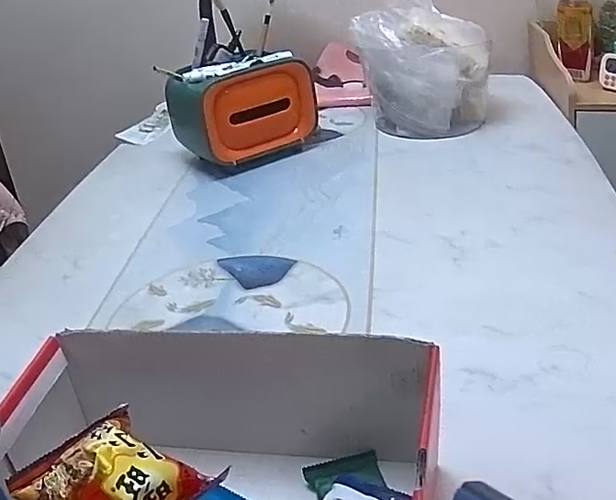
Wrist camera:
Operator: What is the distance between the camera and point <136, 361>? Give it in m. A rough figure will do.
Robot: ~0.48 metres
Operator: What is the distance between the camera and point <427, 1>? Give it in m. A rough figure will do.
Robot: ~1.08 metres
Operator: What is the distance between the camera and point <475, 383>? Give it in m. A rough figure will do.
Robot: ~0.55 metres
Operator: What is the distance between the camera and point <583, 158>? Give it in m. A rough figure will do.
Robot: ~0.93 metres
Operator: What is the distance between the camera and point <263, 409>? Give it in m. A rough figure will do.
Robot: ~0.48 metres
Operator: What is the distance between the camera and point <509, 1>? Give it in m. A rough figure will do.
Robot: ~1.30 metres
